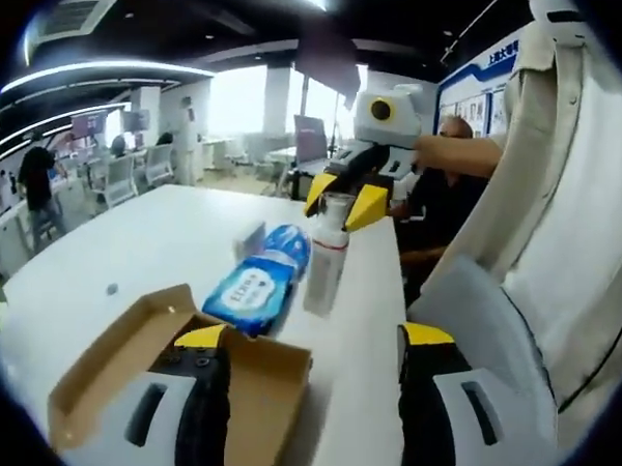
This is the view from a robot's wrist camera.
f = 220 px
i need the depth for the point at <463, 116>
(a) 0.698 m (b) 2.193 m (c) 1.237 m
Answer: (b)
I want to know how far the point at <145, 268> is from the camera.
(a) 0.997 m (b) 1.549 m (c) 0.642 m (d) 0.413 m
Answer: (d)
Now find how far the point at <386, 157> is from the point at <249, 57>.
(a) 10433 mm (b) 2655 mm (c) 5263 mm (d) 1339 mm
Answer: (c)
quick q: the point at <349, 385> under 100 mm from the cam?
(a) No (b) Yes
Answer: (a)
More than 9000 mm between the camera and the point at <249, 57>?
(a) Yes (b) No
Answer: (b)
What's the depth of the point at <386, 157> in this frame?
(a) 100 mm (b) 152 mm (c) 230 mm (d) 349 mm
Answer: (c)
